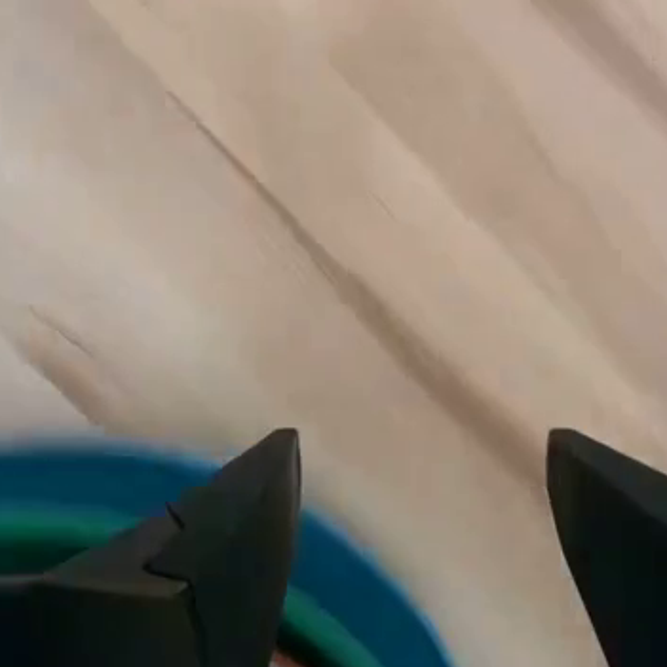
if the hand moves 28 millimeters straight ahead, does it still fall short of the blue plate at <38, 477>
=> yes
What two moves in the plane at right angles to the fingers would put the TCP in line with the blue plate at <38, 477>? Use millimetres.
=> left: 114 millimeters, down: 49 millimeters
